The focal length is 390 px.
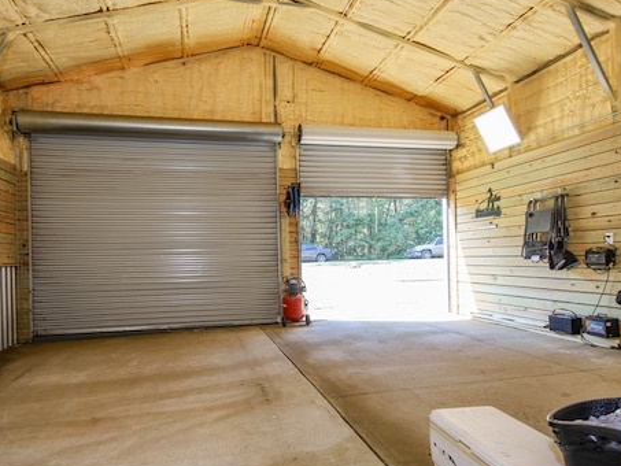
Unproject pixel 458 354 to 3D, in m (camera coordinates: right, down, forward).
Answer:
(1.69, 1.40, 4.60)

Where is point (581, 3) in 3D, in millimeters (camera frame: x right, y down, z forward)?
(2979, -2526, 4718)

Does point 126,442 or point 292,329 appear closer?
point 126,442

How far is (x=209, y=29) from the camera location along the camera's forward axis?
5959 millimetres

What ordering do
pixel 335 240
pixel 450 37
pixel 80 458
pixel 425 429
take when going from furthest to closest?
pixel 335 240
pixel 450 37
pixel 425 429
pixel 80 458

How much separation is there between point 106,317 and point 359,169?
5.02 metres

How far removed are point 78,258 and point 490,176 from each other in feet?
22.5

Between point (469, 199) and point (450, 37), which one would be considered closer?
point (450, 37)

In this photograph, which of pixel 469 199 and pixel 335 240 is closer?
pixel 469 199

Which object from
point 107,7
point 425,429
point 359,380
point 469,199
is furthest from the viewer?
point 469,199

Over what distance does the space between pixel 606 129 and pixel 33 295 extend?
8.11 m

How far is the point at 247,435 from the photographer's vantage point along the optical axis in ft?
8.23

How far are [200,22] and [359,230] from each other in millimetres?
16932

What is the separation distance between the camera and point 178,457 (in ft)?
7.33

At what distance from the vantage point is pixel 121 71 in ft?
20.7

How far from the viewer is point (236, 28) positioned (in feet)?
20.3

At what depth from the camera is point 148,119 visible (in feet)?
19.3

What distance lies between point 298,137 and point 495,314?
449 centimetres

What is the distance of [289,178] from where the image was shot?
699 cm

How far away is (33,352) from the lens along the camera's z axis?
489 centimetres

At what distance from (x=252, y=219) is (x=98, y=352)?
311 cm

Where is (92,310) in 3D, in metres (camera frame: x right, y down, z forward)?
(-3.41, 1.21, 5.88)

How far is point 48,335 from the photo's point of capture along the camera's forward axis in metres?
5.68
